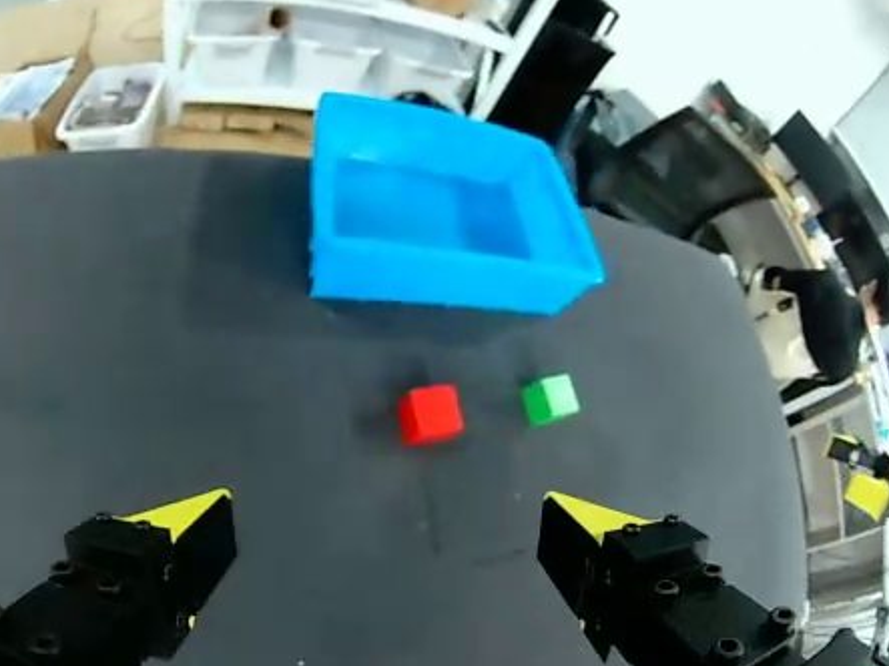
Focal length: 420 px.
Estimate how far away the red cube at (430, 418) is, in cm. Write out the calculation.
True size ~ 3.4 cm
Edge pixels: (427, 388), (434, 442)
Size in pixels = sqrt((434 - 427)**2 + (442 - 388)**2) = 54 px
Distance = focal length * true size / size in pixels = 420 * 3.4 / 54 = 26.4 cm
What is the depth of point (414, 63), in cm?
118.1
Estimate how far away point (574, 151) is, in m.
1.248
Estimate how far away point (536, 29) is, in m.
1.027
